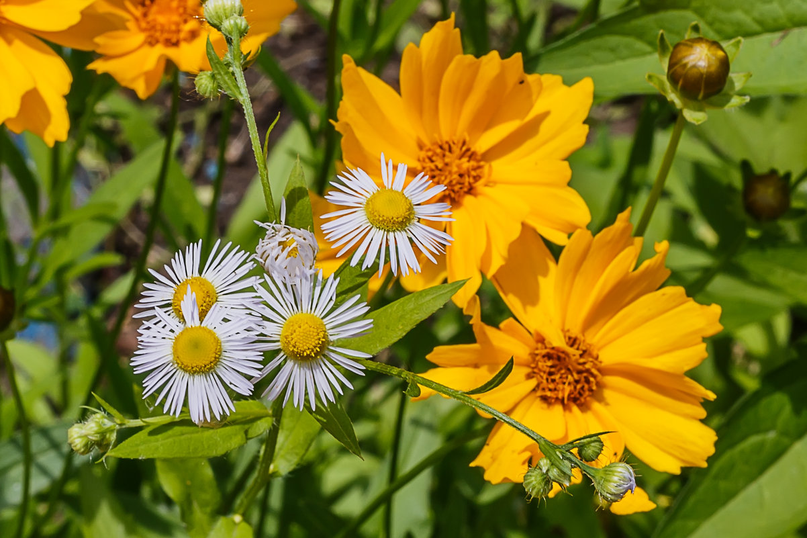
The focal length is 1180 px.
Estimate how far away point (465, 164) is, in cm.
24.5
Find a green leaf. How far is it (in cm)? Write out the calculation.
Pixel: (197, 436)
Endpoints: (108, 455), (271, 420)
Size in the image = sqrt((271 - 108)^2 + (455 - 420)^2) = 167 px
Actual size: about 2.7 cm
Distance from the camera = focal length * actual size / size in the image = 1180 * 2.7 / 167 = 19.1 cm
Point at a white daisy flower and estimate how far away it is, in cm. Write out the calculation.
Pixel: (309, 338)
Endpoints: (309, 275), (312, 408)
Size in the image = sqrt((312 - 309)^2 + (408 - 275)^2) = 133 px
Actual size: about 2.1 cm
Distance from the camera = focal length * actual size / size in the image = 1180 * 2.1 / 133 = 18.6 cm
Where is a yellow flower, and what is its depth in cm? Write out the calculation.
Pixel: (591, 357)
Endpoints: (475, 306), (711, 398)
Size in the image = sqrt((711 - 475)^2 + (398 - 306)^2) = 253 px
Actual size: about 5.0 cm
Distance from the camera = focal length * actual size / size in the image = 1180 * 5.0 / 253 = 23.3 cm
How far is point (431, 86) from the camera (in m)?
0.240
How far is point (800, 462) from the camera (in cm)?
26.9
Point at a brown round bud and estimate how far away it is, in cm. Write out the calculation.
Pixel: (698, 68)
Endpoints: (680, 41), (716, 95)
Size in the image = sqrt((716 - 680)^2 + (95 - 41)^2) = 65 px
Actual size: about 1.2 cm
Distance from the camera = focal length * actual size / size in the image = 1180 * 1.2 / 65 = 21.8 cm
